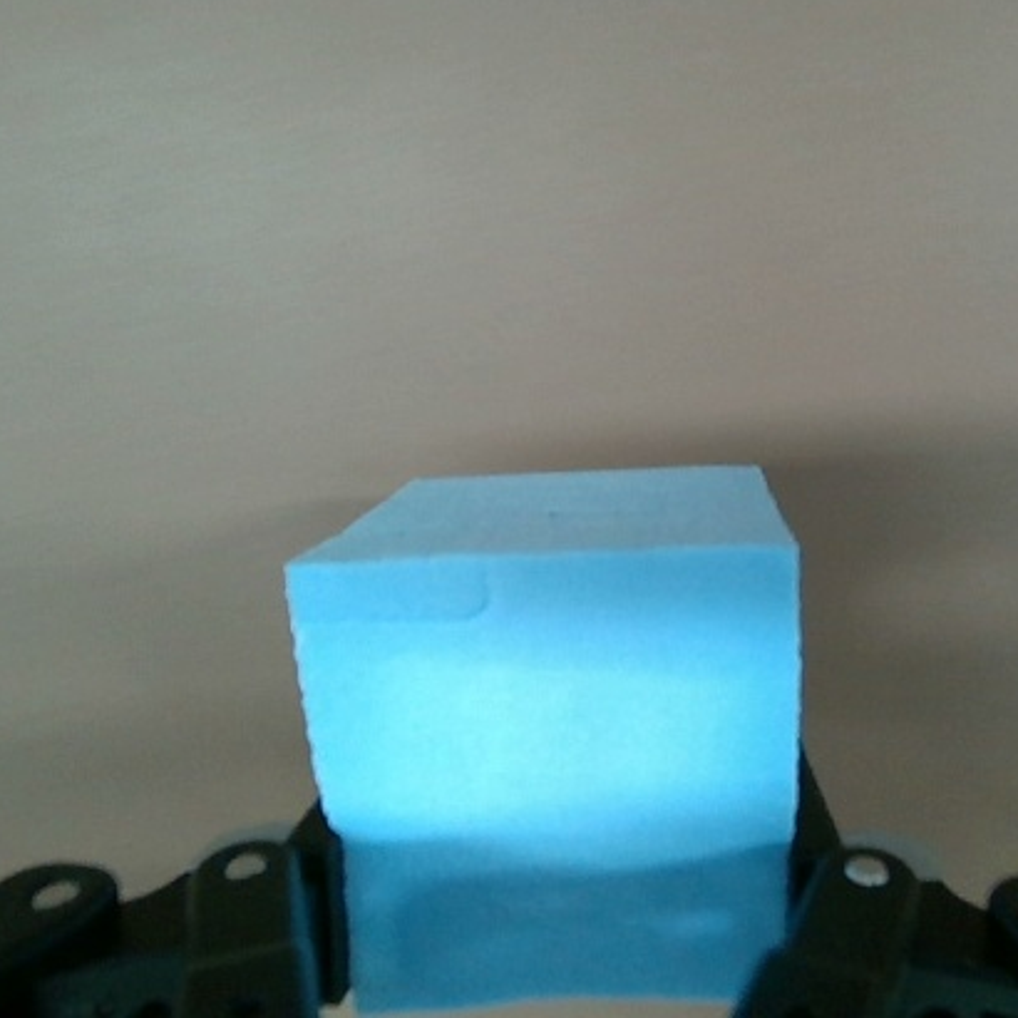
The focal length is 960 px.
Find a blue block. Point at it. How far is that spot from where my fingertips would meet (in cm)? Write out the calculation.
Where the fingertips would meet: pixel (591, 775), depth ≈ 16.4 cm
Blue block: pixel (552, 659), depth ≈ 11.2 cm
Forward = object depth − fingertip depth = 11.2 − 16.4 = -5.2 cm
Right of the fingertips ≈ -0.1 cm
Down from the fingertips ≈ -3.3 cm
Straight-line distance = √(forward² + right² + down²) = √((-5.2)² + (-0.1)² + (-3.3)²) = 6.2 cm
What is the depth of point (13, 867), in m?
0.215
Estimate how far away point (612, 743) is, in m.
0.114
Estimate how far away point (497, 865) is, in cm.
11.6
